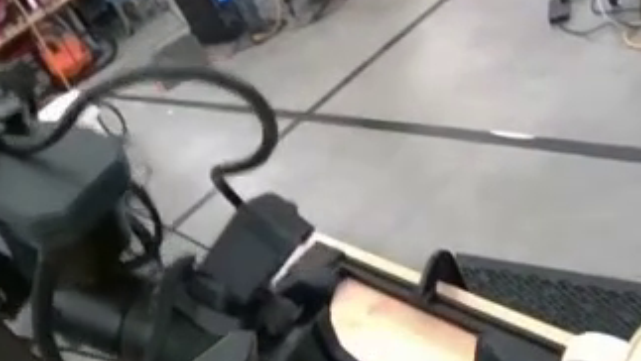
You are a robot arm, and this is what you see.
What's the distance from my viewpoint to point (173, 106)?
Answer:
about 175.2 in
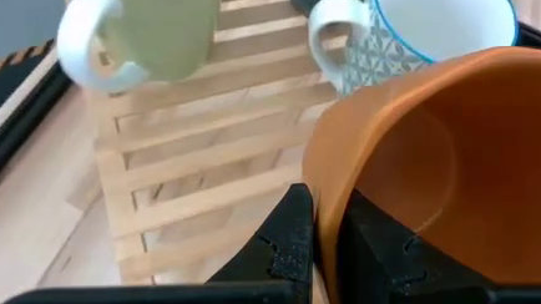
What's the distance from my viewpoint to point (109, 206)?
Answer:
about 10.0 in
